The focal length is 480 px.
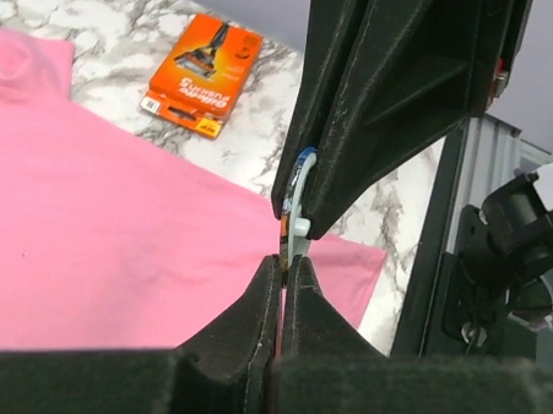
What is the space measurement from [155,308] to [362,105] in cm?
36.0

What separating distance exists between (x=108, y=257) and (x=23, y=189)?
11.3cm

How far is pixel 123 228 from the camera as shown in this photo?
0.489m

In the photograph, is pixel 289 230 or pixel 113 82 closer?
pixel 289 230

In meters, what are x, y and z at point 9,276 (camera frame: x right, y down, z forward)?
(-0.234, 0.061, 0.435)

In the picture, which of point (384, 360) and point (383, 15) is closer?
point (384, 360)

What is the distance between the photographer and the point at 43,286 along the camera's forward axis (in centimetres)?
43.7

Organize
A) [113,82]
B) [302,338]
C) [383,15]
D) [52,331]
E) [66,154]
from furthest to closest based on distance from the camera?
[113,82], [66,154], [52,331], [383,15], [302,338]

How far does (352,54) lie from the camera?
0.461ft

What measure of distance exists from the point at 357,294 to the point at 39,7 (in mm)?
553

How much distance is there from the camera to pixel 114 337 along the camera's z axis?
16.76 inches

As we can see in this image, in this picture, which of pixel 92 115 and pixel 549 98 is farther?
pixel 549 98

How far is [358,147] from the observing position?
14.9cm

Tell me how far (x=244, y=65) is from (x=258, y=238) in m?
0.263

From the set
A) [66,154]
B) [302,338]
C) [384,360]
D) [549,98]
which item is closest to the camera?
[384,360]

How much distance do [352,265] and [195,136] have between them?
0.794ft

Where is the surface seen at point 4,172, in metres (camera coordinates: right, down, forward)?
(-0.270, -0.035, 0.494)

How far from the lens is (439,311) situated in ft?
1.717

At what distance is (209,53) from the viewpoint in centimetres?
64.8

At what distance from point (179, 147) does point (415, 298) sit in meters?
0.321

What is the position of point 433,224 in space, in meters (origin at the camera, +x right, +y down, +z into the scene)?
(0.201, 0.023, 0.602)

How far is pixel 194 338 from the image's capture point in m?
0.086

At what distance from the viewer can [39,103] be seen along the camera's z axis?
55.4 centimetres
